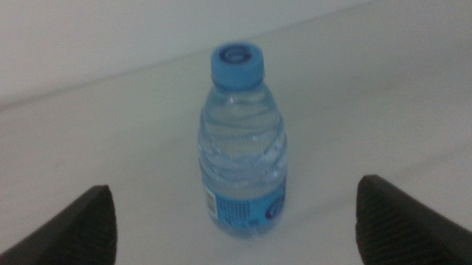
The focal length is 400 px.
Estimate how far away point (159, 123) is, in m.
0.45
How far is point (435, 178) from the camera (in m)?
0.36
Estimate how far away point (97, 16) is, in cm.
46.5
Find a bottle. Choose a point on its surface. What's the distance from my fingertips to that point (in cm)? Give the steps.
Where the fingertips would meet: at (240, 209), depth ≈ 11.9 cm
Bottle: at (243, 200), depth ≈ 28.9 cm
Forward = object depth - fingertip depth = 28.9 - 11.9 = 17.0 cm
Right of the fingertips ≈ 0.8 cm
Down from the fingertips ≈ 3.8 cm
Total distance = sqrt(forward^2 + right^2 + down^2) = sqrt(17.0^2 + 0.8^2 + 3.8^2) = 17.4 cm
